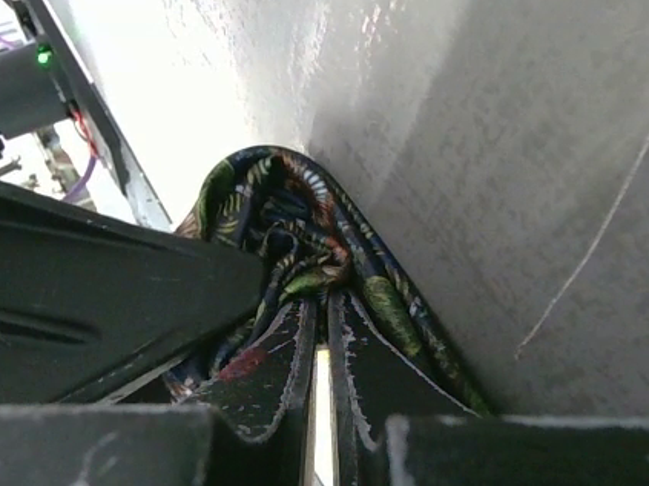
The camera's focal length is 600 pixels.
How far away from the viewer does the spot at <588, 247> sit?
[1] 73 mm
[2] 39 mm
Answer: [1] 73 mm
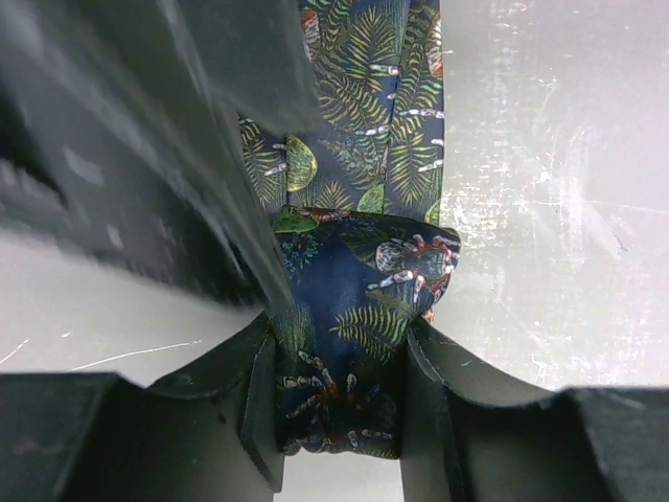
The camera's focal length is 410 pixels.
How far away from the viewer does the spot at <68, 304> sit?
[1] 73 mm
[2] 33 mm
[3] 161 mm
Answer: [3] 161 mm
